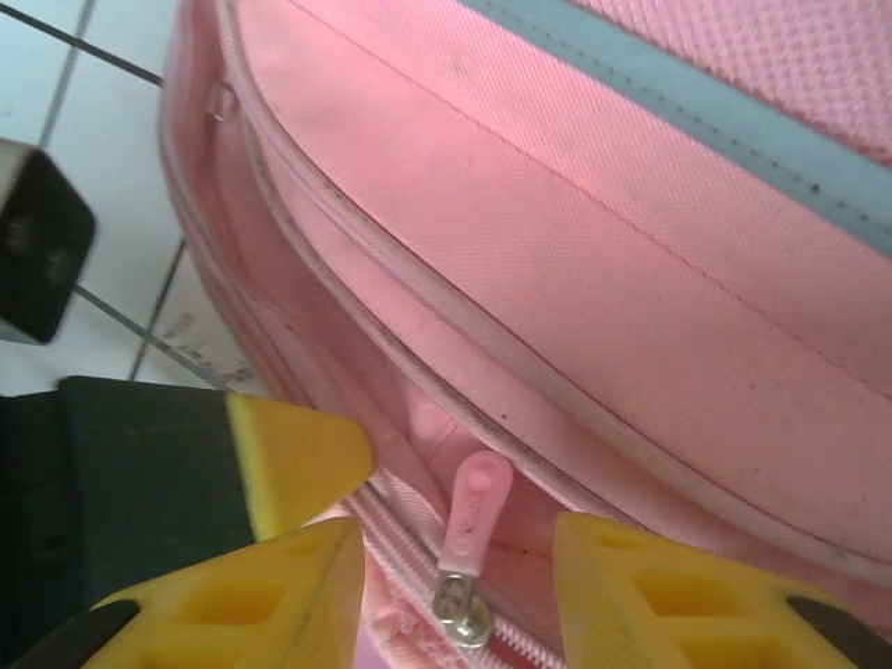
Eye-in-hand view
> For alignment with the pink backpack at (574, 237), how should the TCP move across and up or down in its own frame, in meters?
right: 0.023 meters, then up: 0.042 meters
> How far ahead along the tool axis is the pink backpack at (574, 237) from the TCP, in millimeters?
approximately 38 millimeters
